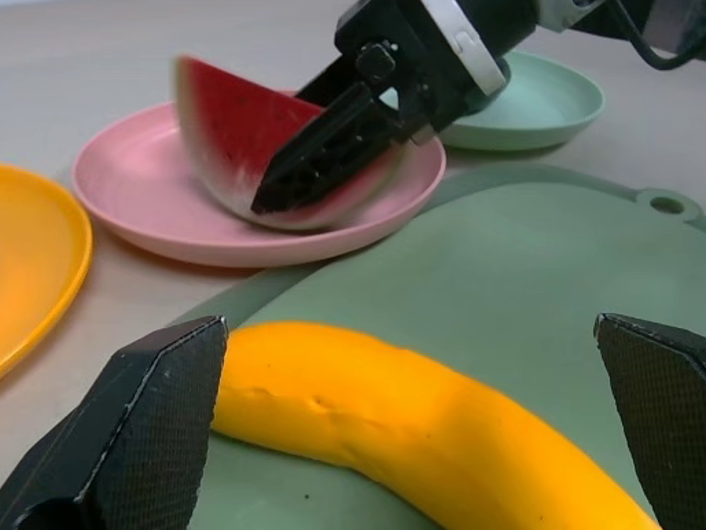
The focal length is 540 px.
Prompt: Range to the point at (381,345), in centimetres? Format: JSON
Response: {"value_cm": 16.7}

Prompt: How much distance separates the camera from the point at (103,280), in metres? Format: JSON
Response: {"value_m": 0.242}

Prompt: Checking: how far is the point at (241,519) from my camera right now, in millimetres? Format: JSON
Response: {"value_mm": 150}

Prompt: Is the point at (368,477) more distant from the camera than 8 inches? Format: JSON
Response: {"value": false}

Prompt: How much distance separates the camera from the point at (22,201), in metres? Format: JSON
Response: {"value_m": 0.274}

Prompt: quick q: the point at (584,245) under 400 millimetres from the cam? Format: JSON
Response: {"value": true}

